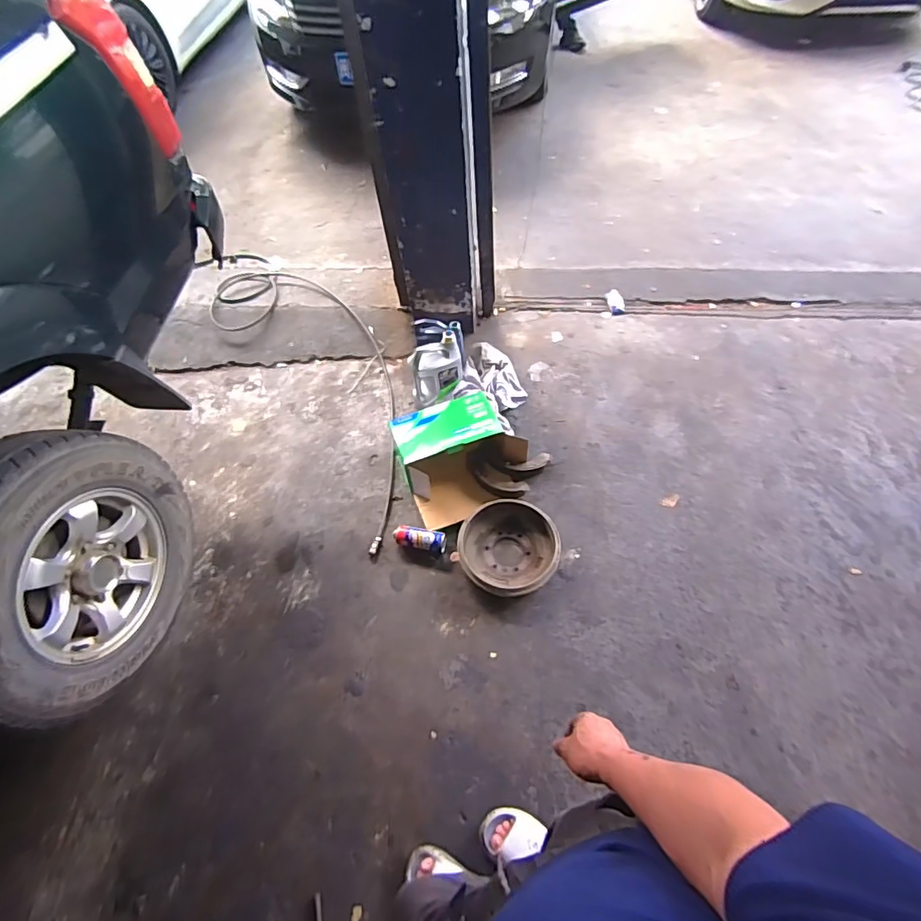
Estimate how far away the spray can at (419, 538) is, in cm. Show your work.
Edge pixels: (392, 535), (446, 544)
Real size ~ 18.5 cm
Size in pixels = sqrt((446 - 392)**2 + (544 - 535)**2) = 55 px
Focal length ~ 510 px
Distance from the camera = focal length * real size / size in pixels = 510 * 18.5 / 55 = 171.5 cm
